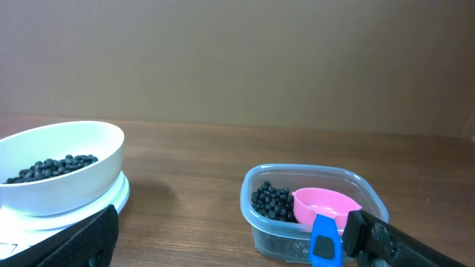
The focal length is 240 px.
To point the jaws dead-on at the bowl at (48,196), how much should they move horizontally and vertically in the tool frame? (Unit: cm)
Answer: It's 20.3 cm left and 9.9 cm down in the gripper's frame.
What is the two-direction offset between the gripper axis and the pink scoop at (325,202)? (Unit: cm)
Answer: It's 11.7 cm right and 14.3 cm down.
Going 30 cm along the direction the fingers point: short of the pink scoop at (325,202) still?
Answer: nope
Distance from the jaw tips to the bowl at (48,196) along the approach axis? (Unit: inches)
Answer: Roughly 5.2 in.
